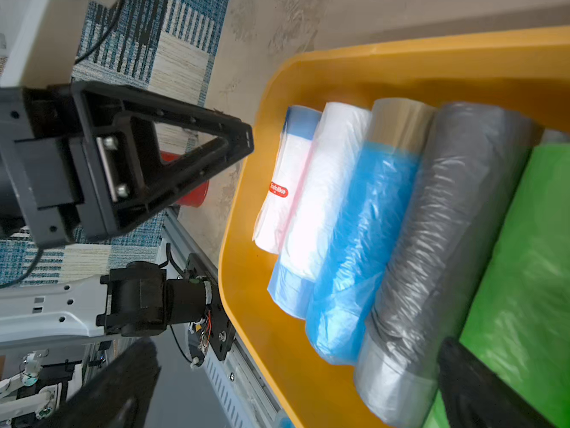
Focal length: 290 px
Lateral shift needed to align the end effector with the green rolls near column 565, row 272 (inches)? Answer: right: 3.8 in
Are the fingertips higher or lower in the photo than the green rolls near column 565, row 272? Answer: lower
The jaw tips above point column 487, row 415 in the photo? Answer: yes
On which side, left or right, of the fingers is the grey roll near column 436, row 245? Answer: right
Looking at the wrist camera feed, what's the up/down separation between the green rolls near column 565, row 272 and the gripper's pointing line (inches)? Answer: up: 0.6 in
